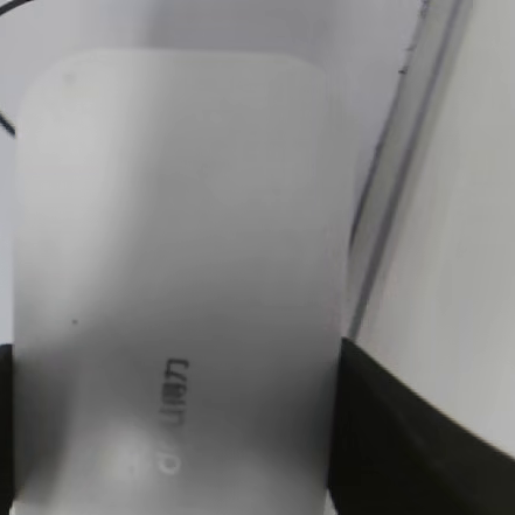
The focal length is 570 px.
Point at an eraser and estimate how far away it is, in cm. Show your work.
Position in the image: (174, 303)
Edge pixels: (15, 303), (338, 308)
Span in pixels = √((338 - 15)² + (308 - 303)²) = 323 px
Real span ≈ 6.0 cm
Depth = focal length · real span / span in pixels = 570 · 6.0 / 323 = 10.6 cm
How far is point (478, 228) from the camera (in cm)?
23.9
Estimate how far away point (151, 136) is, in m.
0.102
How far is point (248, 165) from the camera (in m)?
0.102
